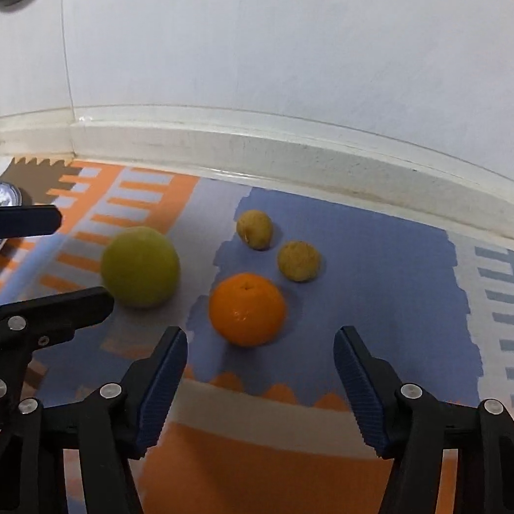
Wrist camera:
For the orange located at (246, 305), the width is 3.9 cm.
The z-distance from the camera to the yellow-green fruit located at (139, 263) is 15.2 cm.
Side to side, the width of the yellow fruit located at (298, 258) is about 2.7 cm.
For the yellow fruit located at (298, 258) versus the orange located at (246, 305), closer to the camera is the orange.
The vector from the yellow-green fruit located at (139, 263) to the orange located at (246, 305) has a length of 6.1 cm.
